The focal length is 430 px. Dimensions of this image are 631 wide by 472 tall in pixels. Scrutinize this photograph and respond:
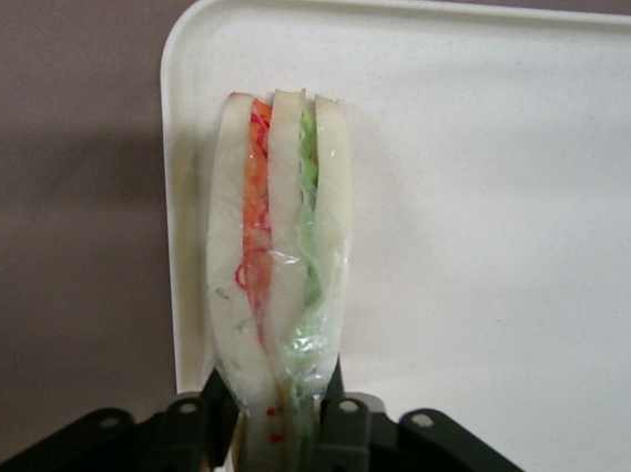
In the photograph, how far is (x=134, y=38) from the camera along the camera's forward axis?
175 millimetres

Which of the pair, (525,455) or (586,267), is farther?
(525,455)

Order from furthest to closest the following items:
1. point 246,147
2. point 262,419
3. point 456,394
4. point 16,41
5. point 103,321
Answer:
point 456,394, point 103,321, point 16,41, point 246,147, point 262,419

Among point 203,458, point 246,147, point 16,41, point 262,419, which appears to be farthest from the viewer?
point 16,41

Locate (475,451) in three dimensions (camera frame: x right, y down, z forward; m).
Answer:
(0.036, 0.049, 0.097)

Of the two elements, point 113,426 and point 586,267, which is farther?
point 586,267

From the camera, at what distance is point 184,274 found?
20.4 cm

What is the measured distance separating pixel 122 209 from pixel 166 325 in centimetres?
6.1

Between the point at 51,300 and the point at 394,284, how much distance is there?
6.61 inches

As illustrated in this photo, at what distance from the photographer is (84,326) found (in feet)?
0.696

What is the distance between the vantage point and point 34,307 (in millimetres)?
207

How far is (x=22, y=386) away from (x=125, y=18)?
187 millimetres

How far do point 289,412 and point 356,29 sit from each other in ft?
0.494

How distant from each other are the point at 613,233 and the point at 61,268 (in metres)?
0.272

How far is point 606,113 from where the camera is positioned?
198 mm

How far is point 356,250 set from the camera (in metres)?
0.210

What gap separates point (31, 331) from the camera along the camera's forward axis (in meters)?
0.211

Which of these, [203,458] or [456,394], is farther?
[456,394]

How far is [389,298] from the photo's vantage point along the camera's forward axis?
219mm

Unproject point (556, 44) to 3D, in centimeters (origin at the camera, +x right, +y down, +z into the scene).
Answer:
(10.5, -8.4, 18.7)

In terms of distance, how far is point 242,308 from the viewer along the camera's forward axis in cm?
12.4

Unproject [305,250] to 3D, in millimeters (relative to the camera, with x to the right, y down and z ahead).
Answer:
(-3, 4, 129)

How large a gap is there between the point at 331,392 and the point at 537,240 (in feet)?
0.476
